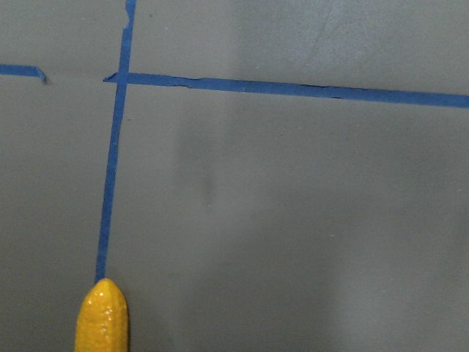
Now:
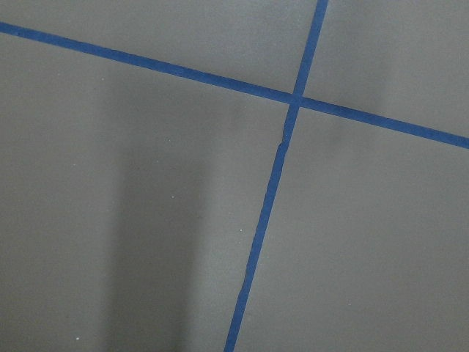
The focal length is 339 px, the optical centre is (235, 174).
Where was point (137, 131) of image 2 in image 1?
[407, 184]
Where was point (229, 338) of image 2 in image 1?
out of view
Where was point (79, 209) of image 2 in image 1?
[340, 291]
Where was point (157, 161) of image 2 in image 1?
[439, 219]
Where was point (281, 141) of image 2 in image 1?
out of view
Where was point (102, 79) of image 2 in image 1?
[355, 127]
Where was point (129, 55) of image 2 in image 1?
[386, 93]
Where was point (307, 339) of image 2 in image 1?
out of view
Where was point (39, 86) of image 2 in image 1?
[275, 146]
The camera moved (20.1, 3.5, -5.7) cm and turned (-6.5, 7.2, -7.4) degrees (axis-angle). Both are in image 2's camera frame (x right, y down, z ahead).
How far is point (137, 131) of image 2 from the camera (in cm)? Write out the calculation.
Same point in image 1: (407, 184)
Lens distortion: small
With the camera's turn undone = (407, 184) rotated by (6.5, -7.2, 7.4) degrees = (356, 164)
Parallax in x = 356 - 137 = 219 px
Pixels from centre = 356 - 235 = 121 px
Depth = (focal length * move right - pixels from centre * move ahead) / parallax = (339 * 20.1 - 121 * (-5.7)) / 219 = (6813.9 - (-689.7)) / 219 = 7503.6 / 219 = 34.3 cm
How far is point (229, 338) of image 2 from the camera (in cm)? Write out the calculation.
Same point in image 1: out of view, so can't triangulate
Estimated depth ~ 35.9 cm
